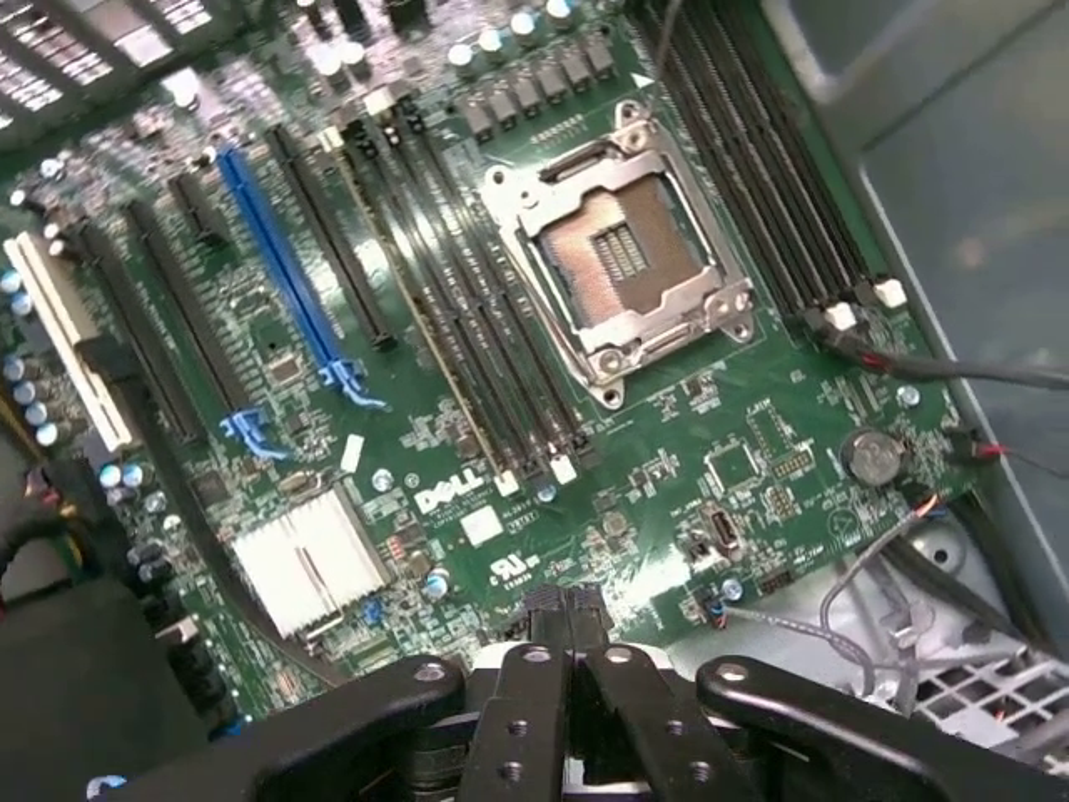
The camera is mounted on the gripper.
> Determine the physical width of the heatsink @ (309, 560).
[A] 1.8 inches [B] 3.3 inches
A
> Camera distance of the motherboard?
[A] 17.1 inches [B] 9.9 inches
B
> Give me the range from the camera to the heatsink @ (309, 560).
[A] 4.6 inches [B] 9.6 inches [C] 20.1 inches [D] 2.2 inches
B
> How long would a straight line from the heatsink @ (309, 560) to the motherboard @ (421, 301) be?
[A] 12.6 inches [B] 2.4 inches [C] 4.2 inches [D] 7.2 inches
C
